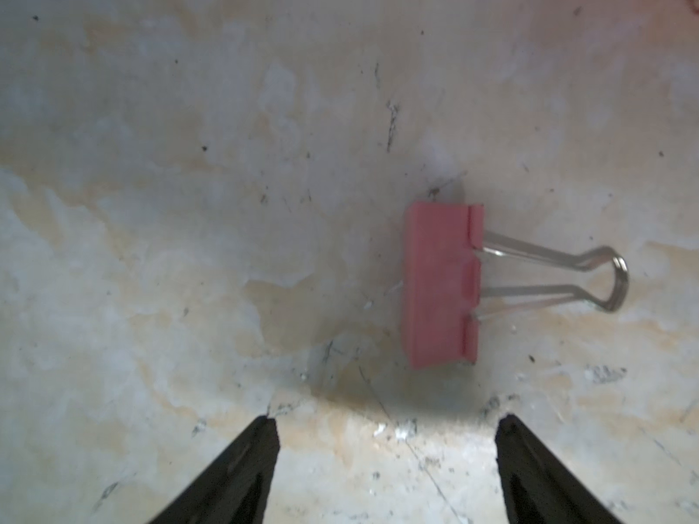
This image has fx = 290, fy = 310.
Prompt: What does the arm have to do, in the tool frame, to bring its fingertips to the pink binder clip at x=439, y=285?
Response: right 1.6 cm, up 3.7 cm, forward 2.2 cm

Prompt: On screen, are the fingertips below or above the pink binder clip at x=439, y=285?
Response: below

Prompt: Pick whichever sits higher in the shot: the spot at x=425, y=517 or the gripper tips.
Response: the gripper tips

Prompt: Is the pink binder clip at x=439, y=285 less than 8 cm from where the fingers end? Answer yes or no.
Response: yes

